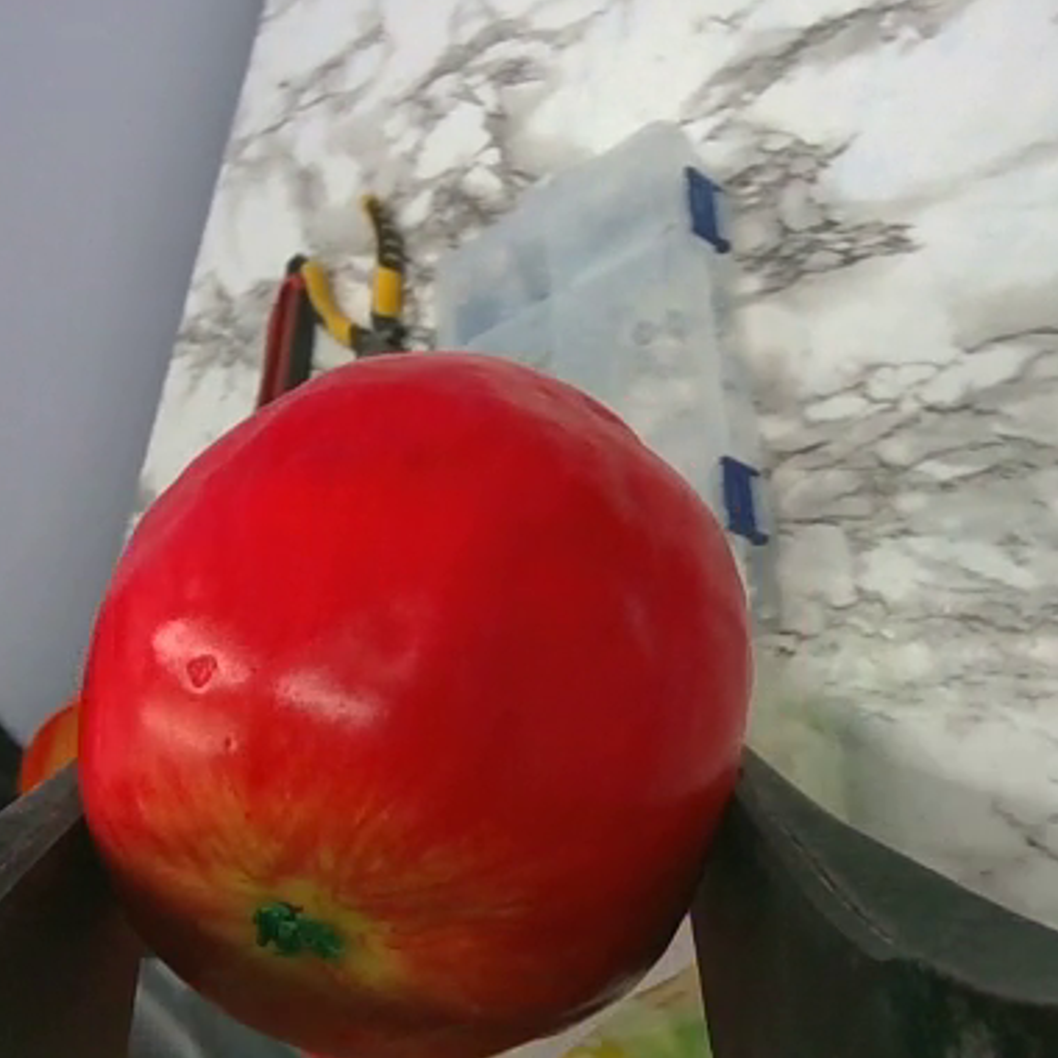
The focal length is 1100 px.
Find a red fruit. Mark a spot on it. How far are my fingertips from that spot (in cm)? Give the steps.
Where the fingertips would meet: pixel (430, 752), depth ≈ 14.9 cm
Red fruit: pixel (421, 672), depth ≈ 9.4 cm
Ahead = object depth - fingertip depth = 9.4 - 14.9 = -5.5 cm
Right of the fingertips ≈ 0.1 cm
Down from the fingertips ≈ -1.4 cm
Distance = sqrt(ahead^2 + right^2 + down^2) = sqrt((-5.5)^2 + 0.1^2 + (-1.4)^2) = 5.7 cm
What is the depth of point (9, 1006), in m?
0.089
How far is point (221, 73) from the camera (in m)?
0.827
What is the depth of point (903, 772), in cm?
34.8
